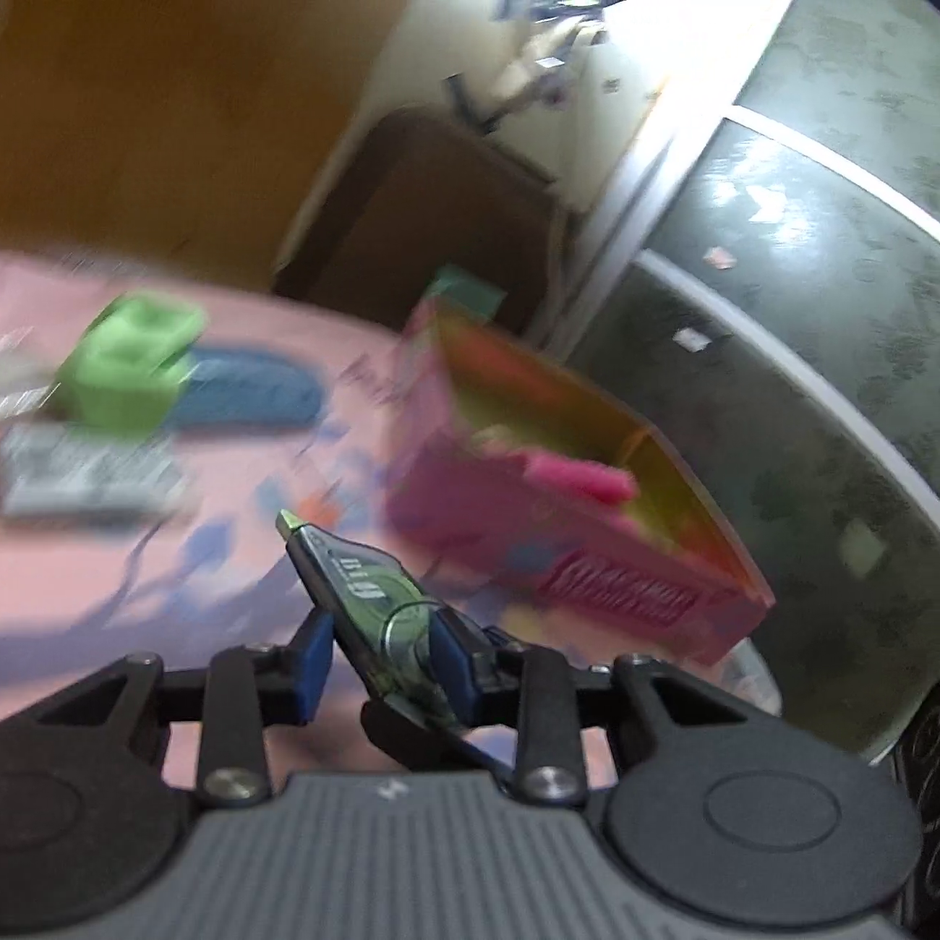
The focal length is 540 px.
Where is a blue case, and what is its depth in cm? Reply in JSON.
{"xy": [249, 395], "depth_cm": 28.4}
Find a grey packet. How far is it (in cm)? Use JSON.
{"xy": [90, 471], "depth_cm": 19.5}
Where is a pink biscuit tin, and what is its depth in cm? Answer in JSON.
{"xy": [581, 572], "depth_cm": 29.4}
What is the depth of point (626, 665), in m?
0.088
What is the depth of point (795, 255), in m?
0.462
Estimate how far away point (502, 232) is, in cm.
58.1
